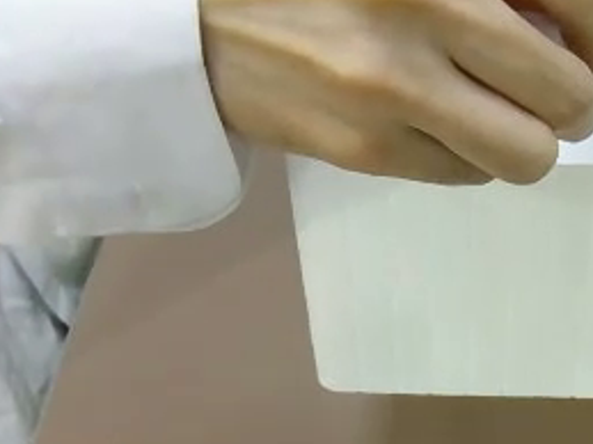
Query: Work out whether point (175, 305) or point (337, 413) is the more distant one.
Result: point (175, 305)
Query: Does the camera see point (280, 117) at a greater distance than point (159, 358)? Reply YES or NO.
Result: NO
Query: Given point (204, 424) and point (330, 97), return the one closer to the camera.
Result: point (330, 97)
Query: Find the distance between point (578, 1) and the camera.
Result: about 0.192 m
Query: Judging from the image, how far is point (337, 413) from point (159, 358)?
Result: about 0.141 m
